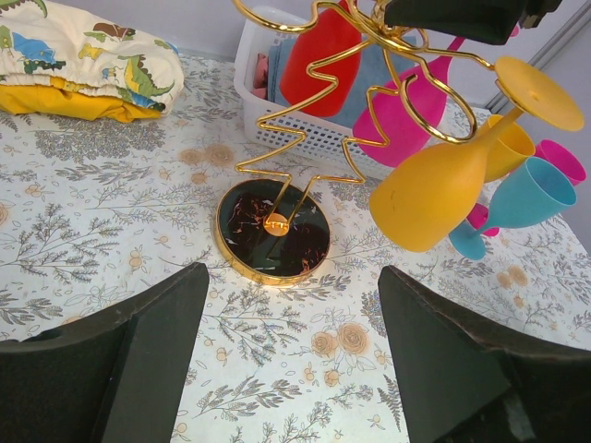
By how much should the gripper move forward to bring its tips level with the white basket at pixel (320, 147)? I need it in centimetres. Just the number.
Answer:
36
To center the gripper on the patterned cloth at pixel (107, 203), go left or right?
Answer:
left
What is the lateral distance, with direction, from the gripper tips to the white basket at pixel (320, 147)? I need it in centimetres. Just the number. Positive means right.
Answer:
+4
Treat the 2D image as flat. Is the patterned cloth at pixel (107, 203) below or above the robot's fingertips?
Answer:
above
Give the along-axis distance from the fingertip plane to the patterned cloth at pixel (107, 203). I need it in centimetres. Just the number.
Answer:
21
